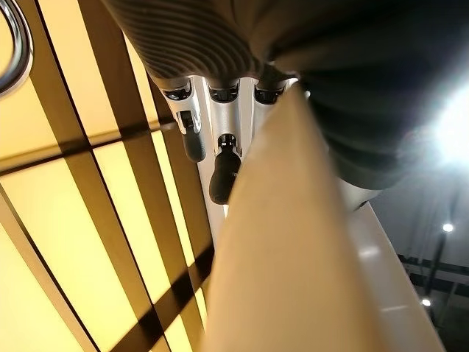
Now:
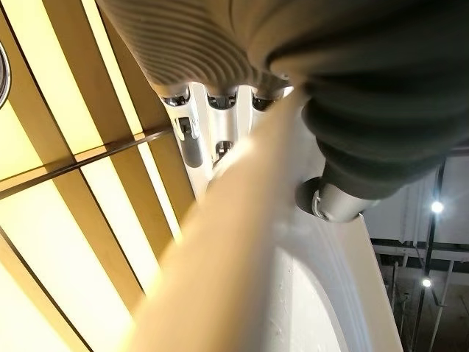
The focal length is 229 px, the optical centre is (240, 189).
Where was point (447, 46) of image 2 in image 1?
on the gripper
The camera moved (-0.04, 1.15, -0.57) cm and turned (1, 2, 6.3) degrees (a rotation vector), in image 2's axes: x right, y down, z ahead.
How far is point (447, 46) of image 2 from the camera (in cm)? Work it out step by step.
Same point in image 1: it moves with the camera, so can't triangulate
Depth ≈ 4.5 cm
